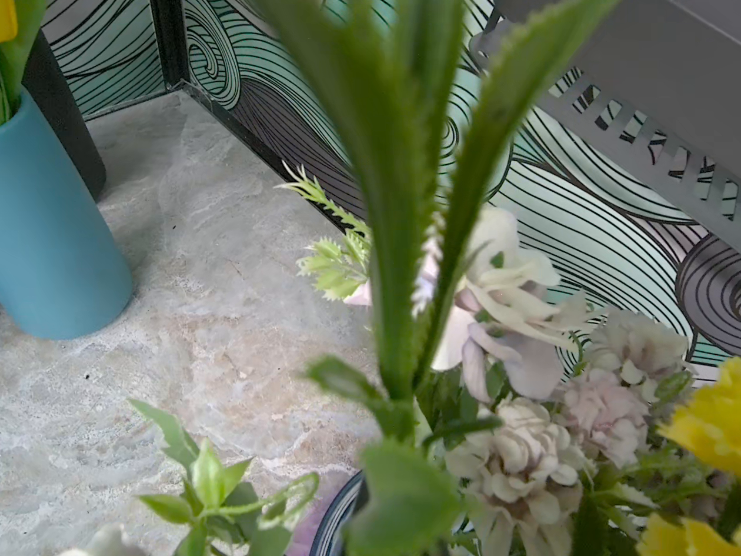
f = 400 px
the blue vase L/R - left
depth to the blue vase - 28.5 cm
